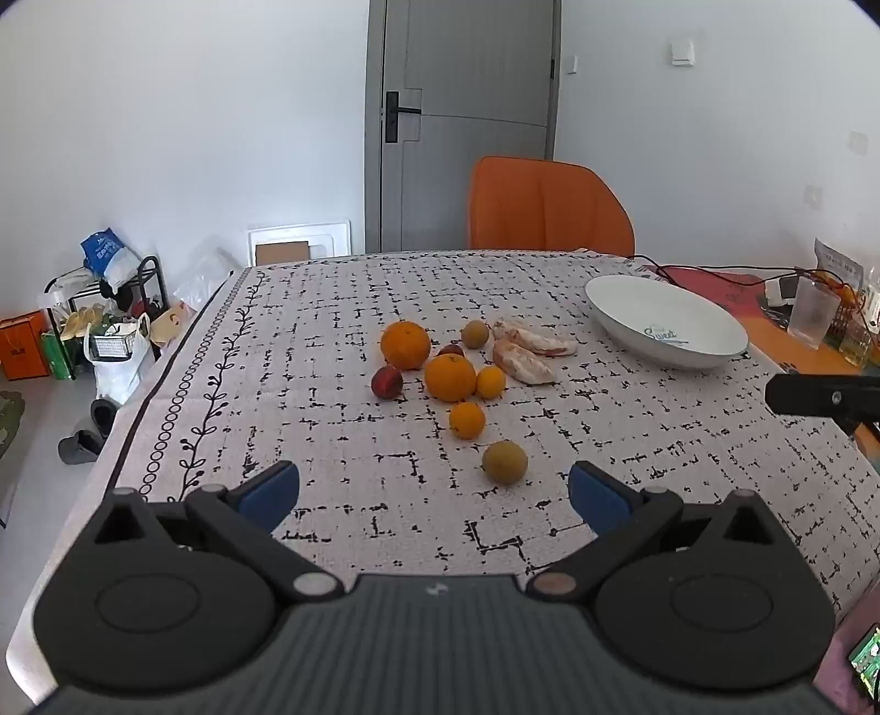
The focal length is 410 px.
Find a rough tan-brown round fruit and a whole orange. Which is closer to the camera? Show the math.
Rough tan-brown round fruit: at (505, 462), depth ≈ 23.9 cm
Whole orange: at (405, 344), depth ≈ 33.6 cm
Depths: 23.9 < 33.6
Answer: rough tan-brown round fruit
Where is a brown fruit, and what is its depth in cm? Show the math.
Position in the image: (386, 383)
Edge pixels: (384, 398), (390, 365)
Apparent size = √((390 − 384)² + (398 − 365)²) = 34 px
Actual size ≈ 2.5 cm
Depth = focal length × actual size ÷ apparent size = 410 × 2.5 ÷ 34 = 30.1 cm
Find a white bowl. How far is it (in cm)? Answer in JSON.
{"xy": [667, 324], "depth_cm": 44.9}
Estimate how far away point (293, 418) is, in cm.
28.7
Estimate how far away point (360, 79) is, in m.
1.396
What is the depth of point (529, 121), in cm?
163.8
